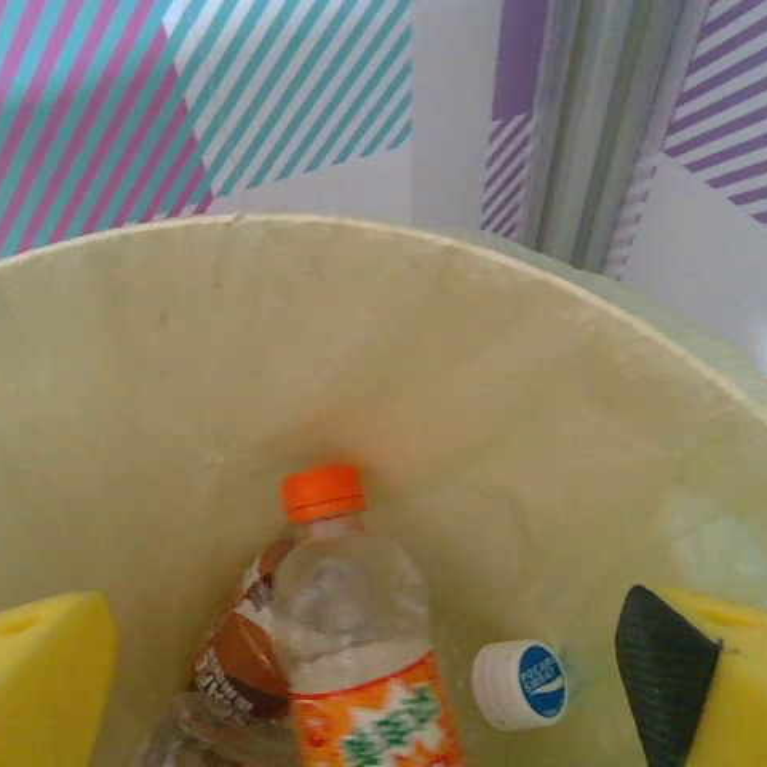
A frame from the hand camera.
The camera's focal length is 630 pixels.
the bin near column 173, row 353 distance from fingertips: 5 in.
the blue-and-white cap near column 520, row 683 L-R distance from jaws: 2 in right.
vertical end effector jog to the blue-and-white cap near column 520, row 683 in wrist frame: 4 in down.
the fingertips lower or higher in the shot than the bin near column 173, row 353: Lower.
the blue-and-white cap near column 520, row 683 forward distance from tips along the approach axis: 3 in.
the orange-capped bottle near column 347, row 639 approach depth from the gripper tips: 3 in.
